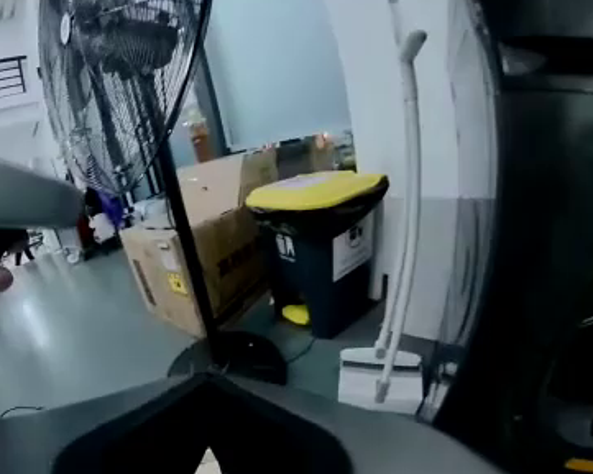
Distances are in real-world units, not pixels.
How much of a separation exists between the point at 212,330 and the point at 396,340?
498mm

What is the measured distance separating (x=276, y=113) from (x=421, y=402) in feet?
4.80

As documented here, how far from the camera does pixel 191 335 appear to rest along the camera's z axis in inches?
37.70

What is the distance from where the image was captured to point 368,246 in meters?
0.95

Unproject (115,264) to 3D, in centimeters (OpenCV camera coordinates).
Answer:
(-162.5, 24.2, 184.7)

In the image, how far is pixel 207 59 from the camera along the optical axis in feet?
4.66

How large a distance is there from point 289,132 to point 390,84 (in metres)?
0.71

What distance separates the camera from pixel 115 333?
3.133 ft

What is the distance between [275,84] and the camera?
4.354 ft

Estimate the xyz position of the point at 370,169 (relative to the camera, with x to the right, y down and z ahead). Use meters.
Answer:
(0.278, -0.246, 0.951)

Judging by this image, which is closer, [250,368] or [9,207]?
[9,207]

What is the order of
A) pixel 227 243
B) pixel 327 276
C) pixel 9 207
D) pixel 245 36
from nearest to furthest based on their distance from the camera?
1. pixel 9 207
2. pixel 327 276
3. pixel 227 243
4. pixel 245 36

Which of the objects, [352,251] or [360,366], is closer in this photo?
[360,366]

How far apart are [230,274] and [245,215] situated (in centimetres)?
26.7

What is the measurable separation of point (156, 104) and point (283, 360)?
33.76 inches

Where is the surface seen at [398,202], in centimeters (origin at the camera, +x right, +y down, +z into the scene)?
(31.1, -10.4, 78.1)

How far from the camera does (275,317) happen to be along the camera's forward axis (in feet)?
3.52

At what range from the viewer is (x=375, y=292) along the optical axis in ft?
3.63

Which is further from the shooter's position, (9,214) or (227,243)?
(227,243)

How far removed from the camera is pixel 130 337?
935 mm

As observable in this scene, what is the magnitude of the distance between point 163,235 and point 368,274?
80.0cm

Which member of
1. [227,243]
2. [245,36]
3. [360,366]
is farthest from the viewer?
[245,36]

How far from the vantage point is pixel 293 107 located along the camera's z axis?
134.5cm
